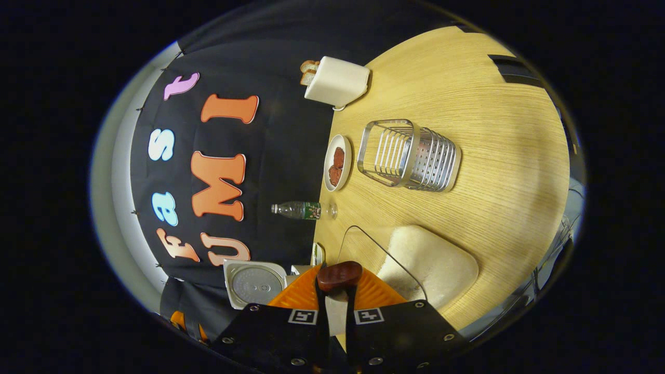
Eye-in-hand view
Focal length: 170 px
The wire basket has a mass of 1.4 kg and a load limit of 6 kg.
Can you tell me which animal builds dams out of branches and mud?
Beavers build dams out of branches and mud.
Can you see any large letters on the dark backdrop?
Yes, there are large colourful letters on the dark backdrop.
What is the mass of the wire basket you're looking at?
The wire basket has a mass of 1.4 kg.
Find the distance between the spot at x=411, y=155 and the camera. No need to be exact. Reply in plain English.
From the viewpoint of this photo, the spot at x=411, y=155 is 0.12 m away.
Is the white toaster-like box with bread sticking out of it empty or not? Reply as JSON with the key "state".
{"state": "not empty"}
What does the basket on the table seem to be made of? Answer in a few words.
Shiny metal wire
